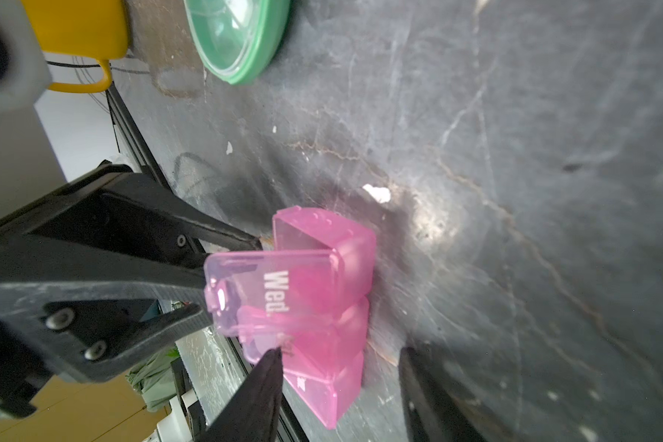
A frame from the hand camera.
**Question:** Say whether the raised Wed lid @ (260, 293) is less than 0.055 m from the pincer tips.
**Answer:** yes

